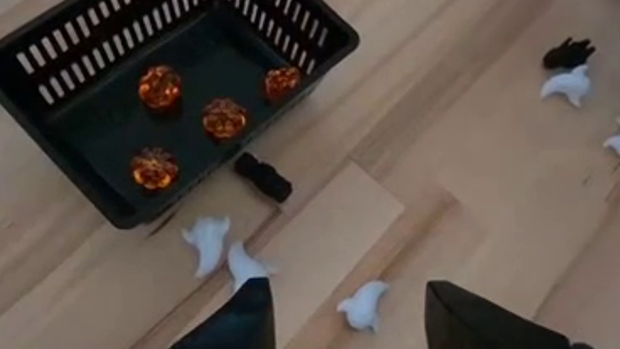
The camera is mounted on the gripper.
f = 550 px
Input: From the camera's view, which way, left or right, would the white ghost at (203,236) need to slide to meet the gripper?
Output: right
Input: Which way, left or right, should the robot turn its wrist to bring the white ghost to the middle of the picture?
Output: left
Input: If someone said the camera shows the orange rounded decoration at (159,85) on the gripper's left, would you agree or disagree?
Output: agree
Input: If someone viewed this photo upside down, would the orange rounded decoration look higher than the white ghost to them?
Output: no
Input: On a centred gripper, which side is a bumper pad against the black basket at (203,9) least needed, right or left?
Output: right
